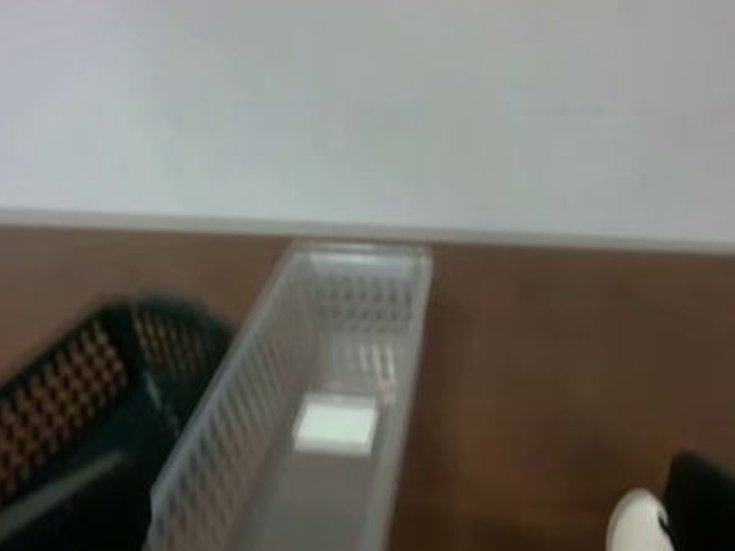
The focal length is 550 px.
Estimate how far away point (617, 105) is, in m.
0.51
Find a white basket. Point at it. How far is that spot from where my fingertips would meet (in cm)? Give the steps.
Where the fingertips would meet: pixel (394, 497), depth ≈ 9.5 cm
White basket: pixel (270, 511), depth ≈ 37.3 cm
Ahead = object depth - fingertip depth = 37.3 - 9.5 = 27.8 cm
Right of the fingertips ≈ -8.5 cm
Down from the fingertips ≈ 11.2 cm
Distance = sqrt(ahead^2 + right^2 + down^2) = sqrt(27.8^2 + (-8.5)^2 + 11.2^2) = 31.2 cm
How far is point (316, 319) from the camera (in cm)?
47.7
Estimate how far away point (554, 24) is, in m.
0.48
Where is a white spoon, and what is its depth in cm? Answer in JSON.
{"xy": [640, 546], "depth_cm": 33.7}
